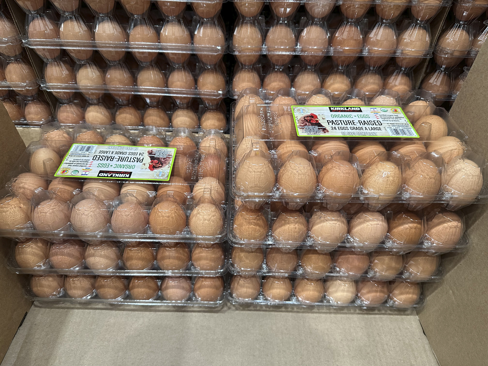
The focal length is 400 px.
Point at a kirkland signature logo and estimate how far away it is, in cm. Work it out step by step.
Position in the image: (345, 109)
Opposite edges: (329, 108), (362, 110)
Span in pixels = √((362 − 329)² + (110 − 108)²) = 33 px
Physical span ≈ 4.6 cm
Depth = focal length × physical span ÷ span in pixels = 400 × 4.6 ÷ 33 = 55.8 cm
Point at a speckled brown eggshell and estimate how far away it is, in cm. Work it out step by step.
Position in the image: (208, 288)
Opposite edges: (193, 290), (223, 287)
Span in pixels = √((223 − 193)² + (290 − 287)²) = 30 px
Physical span ≈ 4.2 cm
Depth = focal length × physical span ÷ span in pixels = 400 × 4.2 ÷ 30 = 56.0 cm
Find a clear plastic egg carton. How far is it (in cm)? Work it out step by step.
Position in the image: (348, 229)
Opposite edges: (229, 225), (463, 231)
Span in pixels = √((463 − 229)² + (231 − 225)²) = 234 px
Physical span ≈ 29.5 cm
Depth = focal length × physical span ÷ span in pixels = 400 × 29.5 ÷ 234 = 50.4 cm
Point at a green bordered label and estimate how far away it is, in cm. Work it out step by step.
Position in the image: (352, 121)
Opposite edges: (293, 118), (411, 124)
Span in pixels = √((411 − 293)² + (124 − 118)²) = 118 px
Physical span ≈ 15.7 cm
Depth = focal length × physical span ÷ span in pixels = 400 × 15.7 ÷ 118 = 53.2 cm
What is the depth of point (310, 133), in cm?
52.1
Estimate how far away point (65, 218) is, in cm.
51.4
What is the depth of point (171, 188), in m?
0.543
